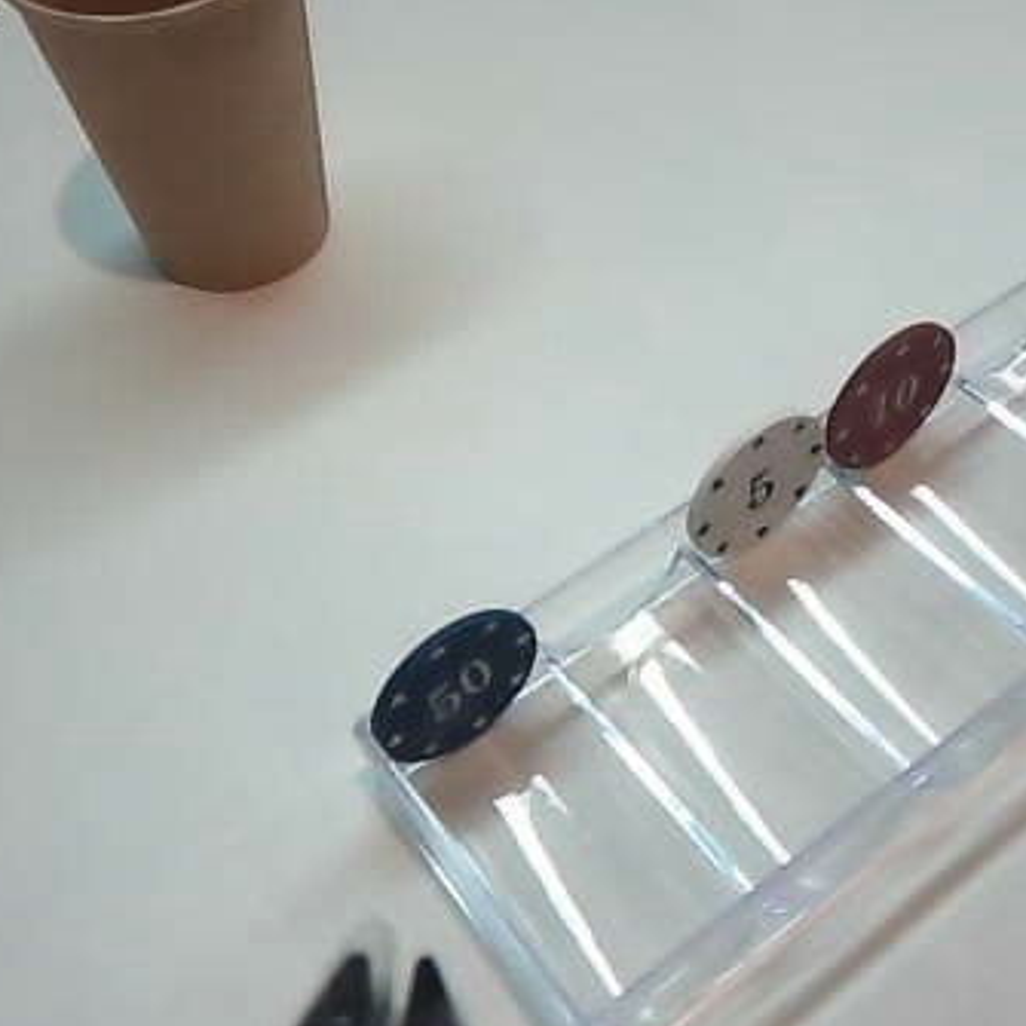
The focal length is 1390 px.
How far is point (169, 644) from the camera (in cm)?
31.7
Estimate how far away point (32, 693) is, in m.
0.311
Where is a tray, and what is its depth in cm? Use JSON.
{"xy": [748, 745], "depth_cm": 28.8}
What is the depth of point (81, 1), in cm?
35.5
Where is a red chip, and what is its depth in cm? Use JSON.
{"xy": [892, 393], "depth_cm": 31.3}
